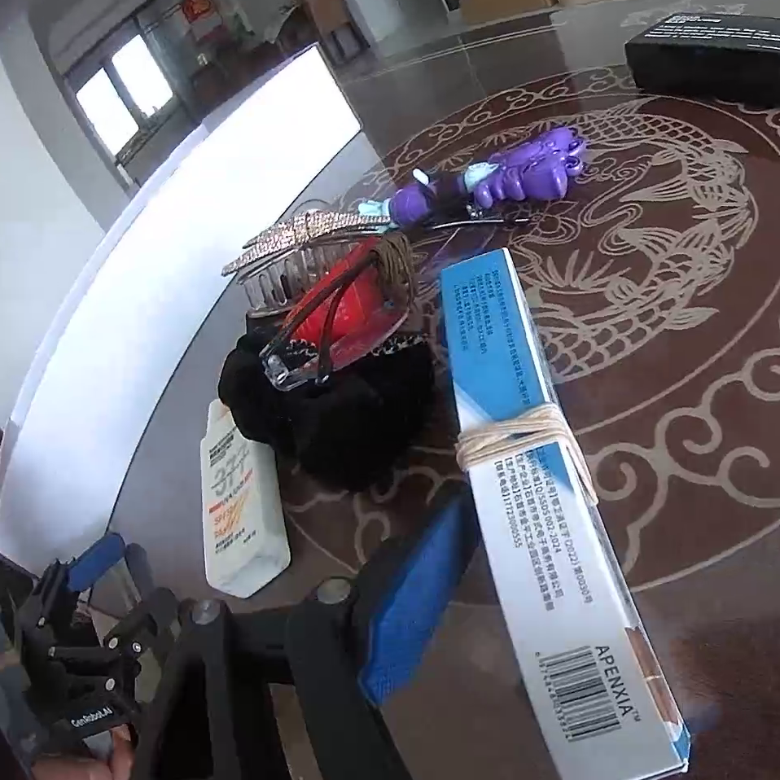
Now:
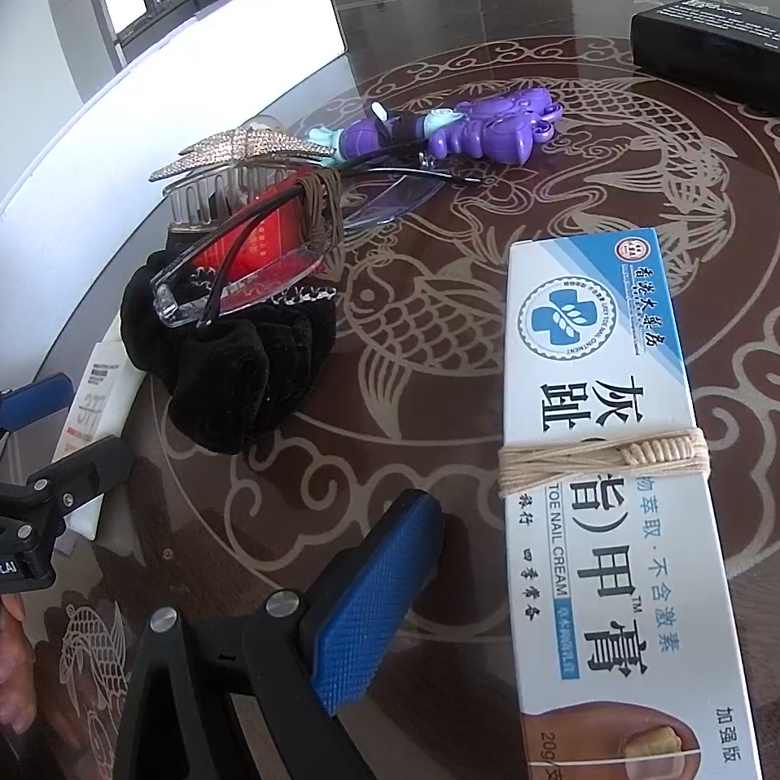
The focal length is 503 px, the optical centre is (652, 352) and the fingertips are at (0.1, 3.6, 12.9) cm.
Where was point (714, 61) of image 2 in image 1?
[707, 70]
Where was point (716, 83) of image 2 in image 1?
[713, 89]
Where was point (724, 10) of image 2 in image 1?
[704, 21]
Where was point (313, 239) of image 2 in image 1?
[395, 297]
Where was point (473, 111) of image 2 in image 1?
[507, 160]
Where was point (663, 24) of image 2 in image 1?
[654, 47]
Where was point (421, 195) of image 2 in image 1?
[478, 242]
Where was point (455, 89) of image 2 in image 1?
[480, 142]
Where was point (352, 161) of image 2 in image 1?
[406, 225]
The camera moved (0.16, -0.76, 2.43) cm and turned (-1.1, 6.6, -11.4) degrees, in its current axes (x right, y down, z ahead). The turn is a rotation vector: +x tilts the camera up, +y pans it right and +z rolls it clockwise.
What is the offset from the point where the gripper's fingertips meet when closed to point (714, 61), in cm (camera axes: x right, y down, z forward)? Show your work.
In image 1: (707, 70)
Lens distortion: too large to triangulate
Depth ≈ 21.4 cm
Right of the camera ≈ 3.0 cm
Down from the camera ≈ -14.2 cm
From the fingertips = (right, down, depth) − fingertips = (3.0, -14.2, 21.4) − (0.1, 3.6, 12.9) = (2.9, -17.8, 8.5) cm
Between the fingers? no
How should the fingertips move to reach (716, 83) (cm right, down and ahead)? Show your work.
In image 1: (713, 89)
Lens distortion: too large to triangulate
Depth ≈ 22.3 cm
Right of the camera ≈ 3.2 cm
Down from the camera ≈ -13.4 cm
From the fingertips = (right, down, depth) − fingertips = (3.2, -13.4, 22.3) − (0.1, 3.6, 12.9) = (3.1, -17.0, 9.4) cm
Between the fingers? no
